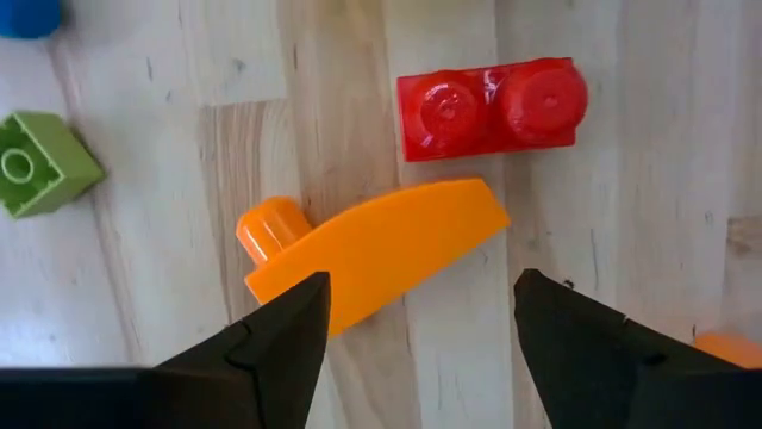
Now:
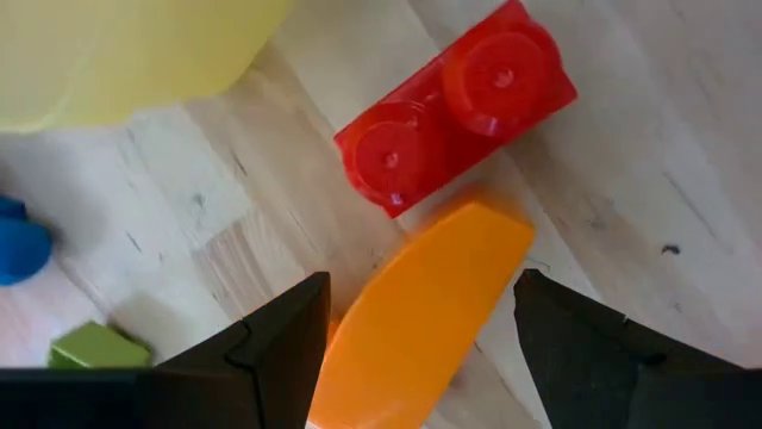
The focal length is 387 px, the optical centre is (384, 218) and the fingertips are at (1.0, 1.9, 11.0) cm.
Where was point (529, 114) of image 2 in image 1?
[542, 138]
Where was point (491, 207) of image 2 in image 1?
[489, 189]
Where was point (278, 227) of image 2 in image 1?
[297, 124]
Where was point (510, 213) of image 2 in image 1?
[497, 202]
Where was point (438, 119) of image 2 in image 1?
[490, 105]
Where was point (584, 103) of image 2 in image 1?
[568, 153]
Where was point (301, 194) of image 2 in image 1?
[333, 109]
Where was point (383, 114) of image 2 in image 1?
[458, 80]
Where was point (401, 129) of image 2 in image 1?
[465, 97]
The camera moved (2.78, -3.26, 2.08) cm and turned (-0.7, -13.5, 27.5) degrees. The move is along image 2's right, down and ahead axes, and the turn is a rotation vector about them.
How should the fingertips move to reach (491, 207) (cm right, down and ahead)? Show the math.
Same point in image 1: (489, 189)
Lens distortion: small
Corrected for the turn = (489, 189) rotated by (0.7, 13.5, -27.5) degrees = (562, 109)
Parallax in y = 109 - 207 = -98 px
Pixels from centre = 109 - 218 = -109 px
Depth = (focal length * move down - pixels from centre * move ahead) / parallax = (387 * (-3.26) - (-109) * 2.08) / (-98) = (-1261.62 - (-226.72)) / (-98) = -1034.9 / (-98) = 10.6 cm
Right of the camera = (x - centre x) * depth / focal length = (491 - 384) * 10.6 / 387 = 2.9 cm
Down from the camera = (y - centre y) * depth / focal length = (207 - 218) * 10.6 / 387 = -0.3 cm
Offset = (right, down, depth) - fingertips = (2.9, -0.3, 10.6) - (1.0, 1.9, 11.0) = (1.9, -2.2, -0.4) cm
Is that point where the fingertips would close? no
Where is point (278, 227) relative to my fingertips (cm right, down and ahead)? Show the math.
Same point in image 1: (297, 124)
Lens distortion: small
Corrected for the turn = (297, 124) rotated by (0.7, 13.5, -27.5) degrees = (353, 151)
Parallax in y = 151 - 227 = -76 px
Pixels from centre = 151 - 218 = -67 px
Depth = (focal length * move down - pixels from centre * move ahead) / parallax = (387 * (-3.26) - (-67) * 2.08) / (-76) = (-1261.62 - (-139.36)) / (-76) = -1122.26 / (-76) = 14.8 cm
Right of the camera = (x - centre x) * depth / focal length = (278 - 384) * 14.8 / 387 = -4.1 cm
Down from the camera = (y - centre y) * depth / focal length = (227 - 218) * 14.8 / 387 = 0.3 cm
Offset = (right, down, depth) - fingertips = (-4.1, 0.3, 14.8) - (1.0, 1.9, 11.0) = (-5.1, -1.6, 3.8) cm
Is that point where the fingertips would close? no
